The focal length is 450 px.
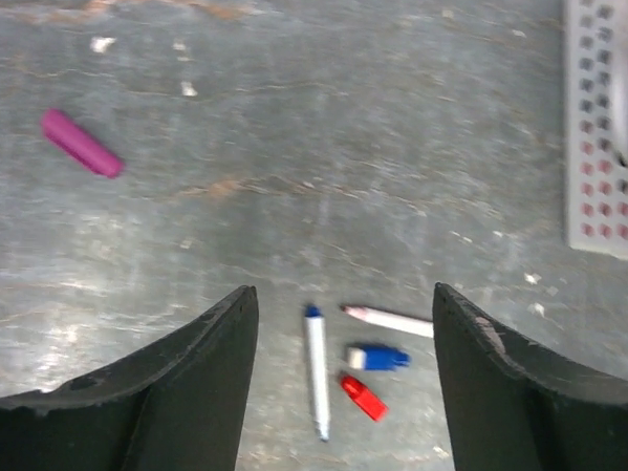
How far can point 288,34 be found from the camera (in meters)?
0.272

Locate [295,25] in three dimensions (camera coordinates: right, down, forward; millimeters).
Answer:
(-11, -125, 273)

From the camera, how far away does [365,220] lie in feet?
0.949

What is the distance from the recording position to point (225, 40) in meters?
0.263

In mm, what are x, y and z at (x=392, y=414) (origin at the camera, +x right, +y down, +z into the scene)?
(53, 121, 300)

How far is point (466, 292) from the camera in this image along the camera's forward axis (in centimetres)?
31.2

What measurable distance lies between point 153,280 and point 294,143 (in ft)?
0.369

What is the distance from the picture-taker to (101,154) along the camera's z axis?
9.47 inches

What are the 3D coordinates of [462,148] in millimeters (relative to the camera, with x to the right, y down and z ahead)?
(103, -60, 306)

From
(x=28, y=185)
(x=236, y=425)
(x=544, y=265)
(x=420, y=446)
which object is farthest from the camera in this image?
(x=544, y=265)

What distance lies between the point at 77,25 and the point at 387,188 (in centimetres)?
19.3

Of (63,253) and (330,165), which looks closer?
(63,253)

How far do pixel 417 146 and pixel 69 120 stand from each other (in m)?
0.201

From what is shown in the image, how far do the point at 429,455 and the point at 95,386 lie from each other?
29.2 centimetres

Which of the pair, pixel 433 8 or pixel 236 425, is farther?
pixel 433 8

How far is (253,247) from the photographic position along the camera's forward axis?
0.890 feet

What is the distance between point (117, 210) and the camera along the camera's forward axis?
0.252 meters

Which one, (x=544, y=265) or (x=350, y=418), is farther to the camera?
(x=544, y=265)

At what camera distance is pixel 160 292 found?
259mm

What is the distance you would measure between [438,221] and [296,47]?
0.144 m

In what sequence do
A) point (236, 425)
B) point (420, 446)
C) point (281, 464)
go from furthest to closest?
1. point (420, 446)
2. point (281, 464)
3. point (236, 425)

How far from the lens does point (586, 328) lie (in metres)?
0.343

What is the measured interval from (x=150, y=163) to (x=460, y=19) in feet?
0.731
